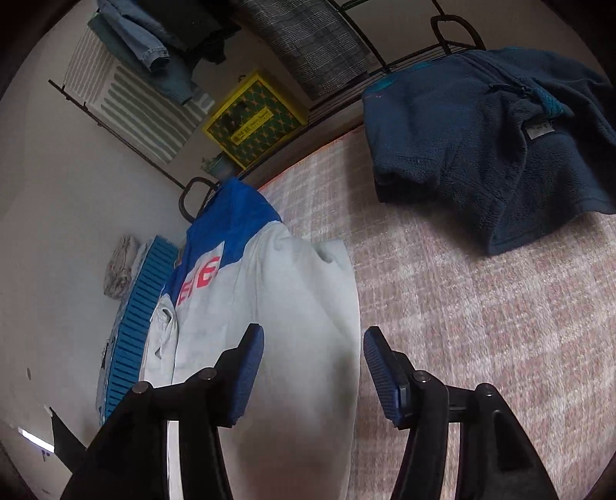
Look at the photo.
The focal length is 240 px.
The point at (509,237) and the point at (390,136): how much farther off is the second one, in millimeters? 52 millimeters more distance.
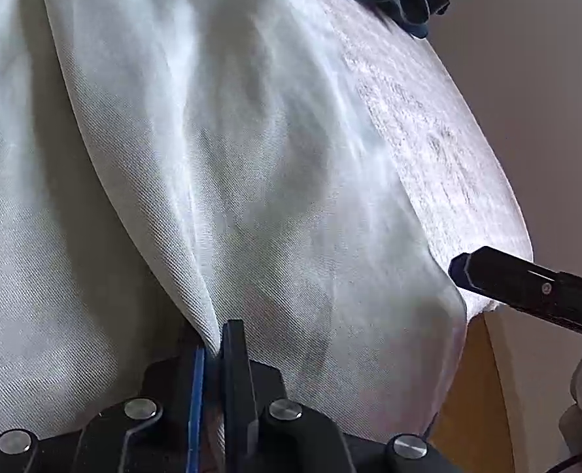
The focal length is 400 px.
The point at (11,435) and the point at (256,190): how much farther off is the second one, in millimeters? 92 millimeters more distance.
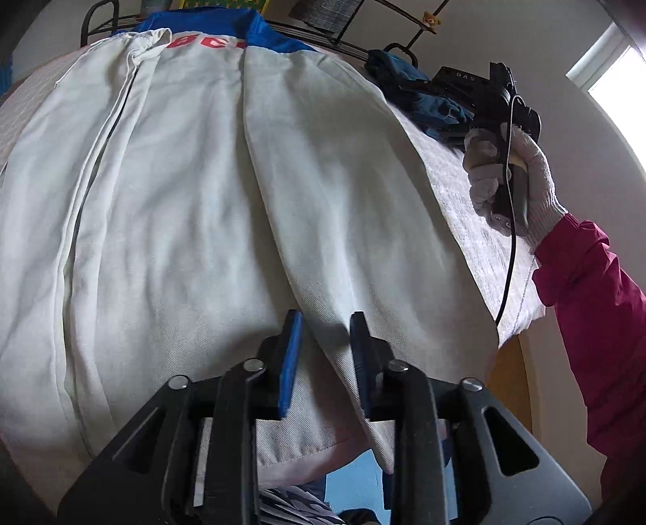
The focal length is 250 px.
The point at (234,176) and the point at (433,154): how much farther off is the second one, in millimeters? 185 millimeters more distance.
